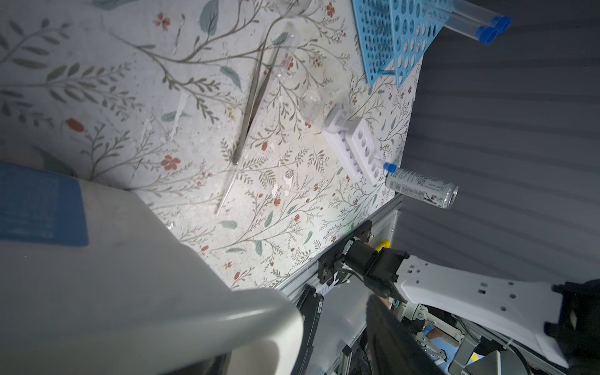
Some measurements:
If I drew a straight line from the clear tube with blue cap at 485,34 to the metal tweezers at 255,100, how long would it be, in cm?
28.6 centimeters.
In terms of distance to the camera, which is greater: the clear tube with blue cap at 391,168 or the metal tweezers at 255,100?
The clear tube with blue cap.
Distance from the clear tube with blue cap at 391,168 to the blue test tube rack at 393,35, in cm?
16.8 centimeters.
